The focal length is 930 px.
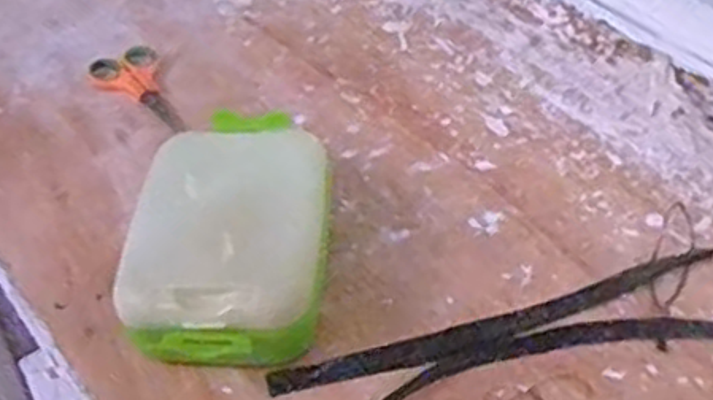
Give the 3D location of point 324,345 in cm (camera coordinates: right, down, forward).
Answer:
(-1.9, 8.7, 55.8)

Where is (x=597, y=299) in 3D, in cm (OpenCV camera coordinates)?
(15.2, 6.3, 59.0)

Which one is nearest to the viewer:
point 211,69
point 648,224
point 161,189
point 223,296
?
point 223,296

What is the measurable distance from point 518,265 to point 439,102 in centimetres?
18.1

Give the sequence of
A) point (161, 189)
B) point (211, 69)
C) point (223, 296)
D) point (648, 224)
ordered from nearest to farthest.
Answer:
point (223, 296) < point (161, 189) < point (648, 224) < point (211, 69)

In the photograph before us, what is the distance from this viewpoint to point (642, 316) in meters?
0.58

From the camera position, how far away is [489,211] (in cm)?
64.9

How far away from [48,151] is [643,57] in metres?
0.47

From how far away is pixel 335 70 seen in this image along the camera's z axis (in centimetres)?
77.6

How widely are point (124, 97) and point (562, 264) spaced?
0.36m

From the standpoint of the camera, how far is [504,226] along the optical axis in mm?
640

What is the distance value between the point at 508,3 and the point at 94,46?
368mm

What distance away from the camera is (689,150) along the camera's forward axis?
2.276ft

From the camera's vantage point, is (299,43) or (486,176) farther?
(299,43)

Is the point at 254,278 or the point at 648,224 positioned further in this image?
the point at 648,224

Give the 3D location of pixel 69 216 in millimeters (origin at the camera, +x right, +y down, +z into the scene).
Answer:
(-201, 12, 645)

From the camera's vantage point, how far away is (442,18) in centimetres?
82.8

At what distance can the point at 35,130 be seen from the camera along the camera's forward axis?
0.71 m

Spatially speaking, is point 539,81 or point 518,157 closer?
point 518,157

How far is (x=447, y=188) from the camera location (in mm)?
669

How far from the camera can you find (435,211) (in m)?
0.65

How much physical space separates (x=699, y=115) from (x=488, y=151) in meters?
0.16

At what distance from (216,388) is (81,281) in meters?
0.12
